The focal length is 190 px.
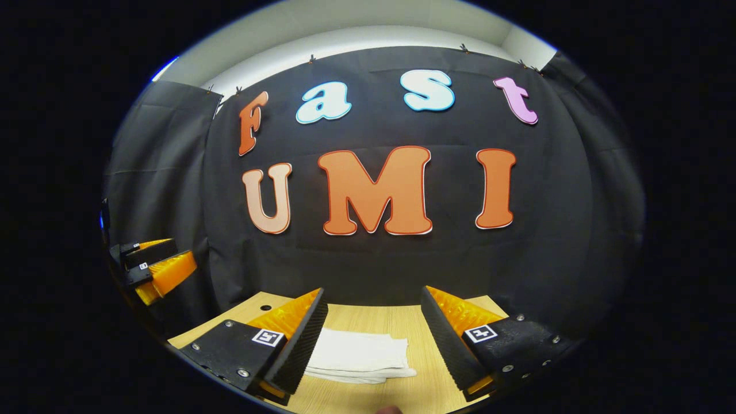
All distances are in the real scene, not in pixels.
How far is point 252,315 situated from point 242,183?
2.147 feet

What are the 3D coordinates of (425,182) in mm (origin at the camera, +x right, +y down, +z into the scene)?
(174, -102, 547)

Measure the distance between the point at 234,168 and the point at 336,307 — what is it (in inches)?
33.49

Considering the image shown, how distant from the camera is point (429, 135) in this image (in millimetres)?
533

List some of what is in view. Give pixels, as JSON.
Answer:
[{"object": "wooden table", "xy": [426, 373]}, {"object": "folded trousers", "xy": [359, 357]}]

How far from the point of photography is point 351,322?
553 millimetres

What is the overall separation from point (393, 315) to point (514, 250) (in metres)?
0.550

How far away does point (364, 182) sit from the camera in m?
0.567

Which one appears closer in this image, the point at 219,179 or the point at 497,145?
the point at 497,145

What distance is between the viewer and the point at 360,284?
635 millimetres

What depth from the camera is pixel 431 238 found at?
22.47 inches

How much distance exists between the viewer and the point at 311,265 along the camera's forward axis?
25.60 inches

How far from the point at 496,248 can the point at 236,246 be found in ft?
3.723

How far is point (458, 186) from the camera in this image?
1.762 feet

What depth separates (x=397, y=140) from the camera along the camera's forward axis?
1.806ft

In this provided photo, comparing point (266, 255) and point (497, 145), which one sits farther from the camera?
point (266, 255)

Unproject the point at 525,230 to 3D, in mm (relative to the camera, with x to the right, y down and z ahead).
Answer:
(608, 83, 521)
